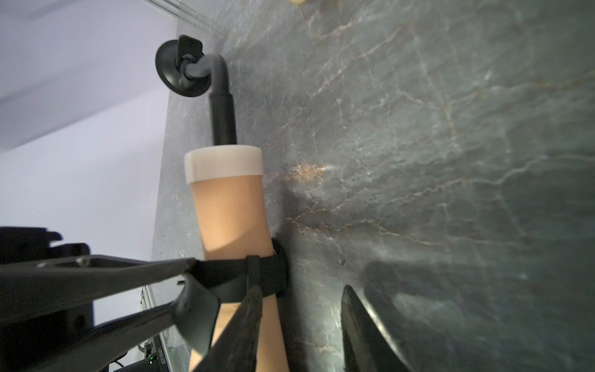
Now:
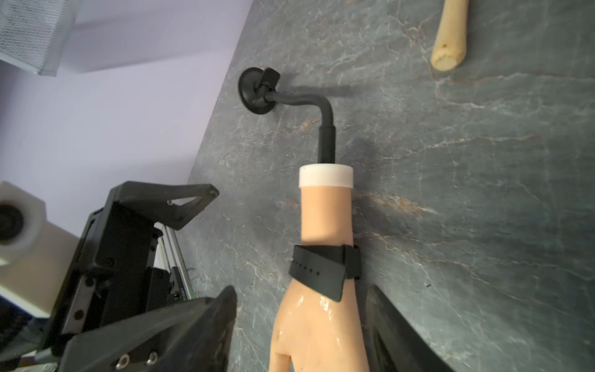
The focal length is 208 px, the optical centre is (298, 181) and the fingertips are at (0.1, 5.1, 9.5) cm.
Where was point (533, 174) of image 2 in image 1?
[411, 74]
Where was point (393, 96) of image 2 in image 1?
[278, 58]
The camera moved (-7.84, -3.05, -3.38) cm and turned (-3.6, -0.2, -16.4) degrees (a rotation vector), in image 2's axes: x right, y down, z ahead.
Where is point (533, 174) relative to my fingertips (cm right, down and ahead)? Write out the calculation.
In image 1: (411, 74)
Lens distortion: small
Without the rotation = (411, 74) rotated by (3.6, 0.2, 16.4) degrees = (444, 95)
Disparity in x = 444 - 533 = -89 px
Pixels from centre = 444 - 298 = 146 px
Depth = (focal length * move right - pixels from centre * move ahead) / disparity = (208 * (-7.84) - 146 * (-3.38)) / (-89) = (-1630.72 - (-493.48)) / (-89) = -1137.24 / (-89) = 12.8 cm
Right of the camera = (x - centre x) * depth / focal length = (533 - 298) * 12.8 / 208 = 14.5 cm
Down from the camera = (y - centre y) * depth / focal length = (174 - 181) * 12.8 / 208 = -0.4 cm
Offset = (right, down, depth) - fingertips = (14.5, -0.4, 12.8) - (0.1, 5.1, 9.5) = (14.4, -5.5, 3.3) cm
Between the fingers? no
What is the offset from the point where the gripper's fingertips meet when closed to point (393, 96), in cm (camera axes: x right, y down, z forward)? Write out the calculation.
In image 1: (278, 58)
Lens distortion: small
Without the rotation = (278, 58) rotated by (3.6, 0.2, 16.4) degrees = (317, 39)
Disparity in x = 317 - 393 = -76 px
Pixels from centre = 317 - 298 = 19 px
Depth = (focal length * move right - pixels from centre * move ahead) / disparity = (208 * (-7.84) - 19 * (-3.38)) / (-76) = (-1630.72 - (-64.22)) / (-76) = -1566.5 / (-76) = 20.6 cm
Right of the camera ≈ 9.4 cm
Down from the camera ≈ -7.8 cm
Offset = (right, down, depth) - fingertips = (9.4, -7.8, 20.6) - (0.1, 5.1, 9.5) = (9.3, -12.9, 11.1) cm
Between the fingers? no
